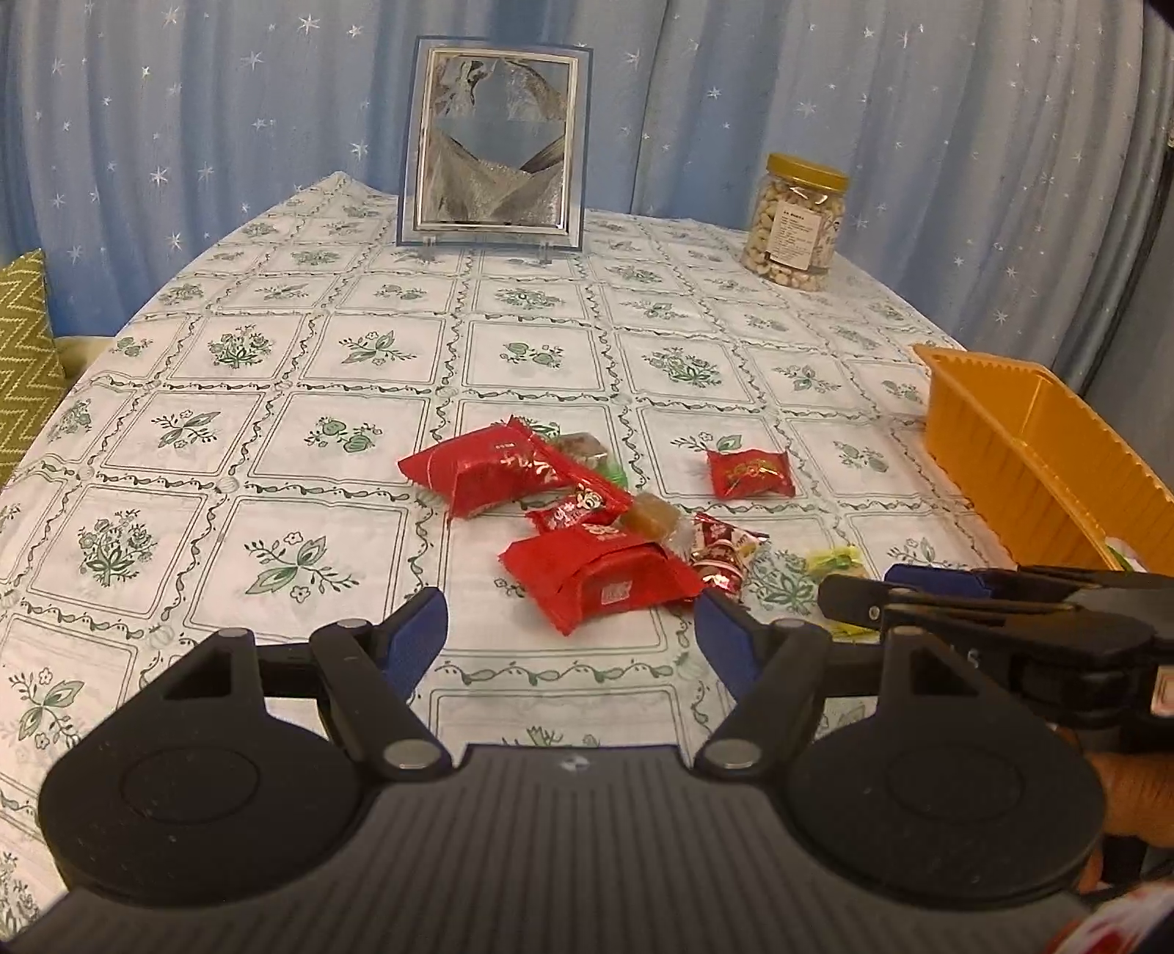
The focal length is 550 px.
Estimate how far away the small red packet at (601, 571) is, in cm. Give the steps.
True size ≈ 3.5 cm
Edges: (587, 524), (613, 612)
Apparent size = √((613 − 587)² + (612 − 524)²) = 92 px
Distance from the camera = focal length × true size ÷ apparent size = 550 × 3.5 ÷ 92 = 20.9 cm
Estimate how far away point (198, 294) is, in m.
0.370
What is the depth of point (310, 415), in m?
0.274
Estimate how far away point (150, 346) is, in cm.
30.6
